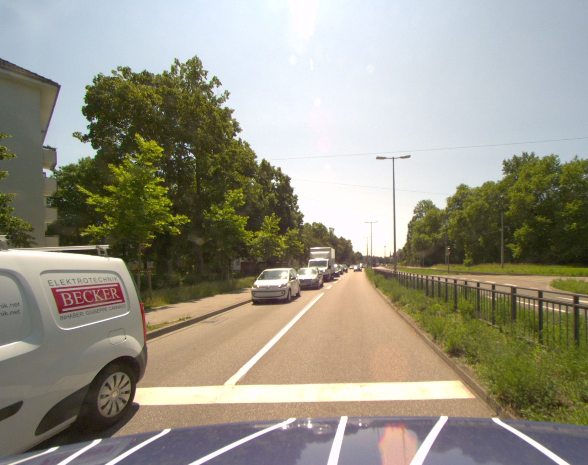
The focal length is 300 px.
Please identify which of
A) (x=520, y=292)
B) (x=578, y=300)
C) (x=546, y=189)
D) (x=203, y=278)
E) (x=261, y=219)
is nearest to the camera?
(x=578, y=300)

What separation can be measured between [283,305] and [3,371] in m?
10.7

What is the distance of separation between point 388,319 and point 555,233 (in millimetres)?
63032

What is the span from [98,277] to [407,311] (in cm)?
727

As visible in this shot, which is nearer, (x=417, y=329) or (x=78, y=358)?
(x=78, y=358)

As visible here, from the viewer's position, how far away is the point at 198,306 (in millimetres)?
12428

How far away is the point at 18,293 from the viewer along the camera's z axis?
2.68m

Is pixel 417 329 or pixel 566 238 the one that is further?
pixel 566 238

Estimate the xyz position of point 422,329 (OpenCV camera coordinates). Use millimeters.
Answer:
(2840, 2107, 5888)

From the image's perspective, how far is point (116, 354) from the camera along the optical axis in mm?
3282

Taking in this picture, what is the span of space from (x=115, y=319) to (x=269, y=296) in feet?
29.9

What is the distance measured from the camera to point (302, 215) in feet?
170

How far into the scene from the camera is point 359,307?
1062 cm

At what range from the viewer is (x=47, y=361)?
8.64ft

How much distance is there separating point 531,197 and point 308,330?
6969 centimetres

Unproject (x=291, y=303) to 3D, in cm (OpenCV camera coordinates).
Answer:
(-1, 320, 1319)

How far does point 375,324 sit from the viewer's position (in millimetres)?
7622

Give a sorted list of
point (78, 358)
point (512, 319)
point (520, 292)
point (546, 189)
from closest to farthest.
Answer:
point (78, 358), point (512, 319), point (520, 292), point (546, 189)

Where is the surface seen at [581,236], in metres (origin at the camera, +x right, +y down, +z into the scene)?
(51.99, 0.24, 45.48)

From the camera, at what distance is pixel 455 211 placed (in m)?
72.0

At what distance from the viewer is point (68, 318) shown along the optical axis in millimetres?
2951

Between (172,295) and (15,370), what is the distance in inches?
451

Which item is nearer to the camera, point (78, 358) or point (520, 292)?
point (78, 358)
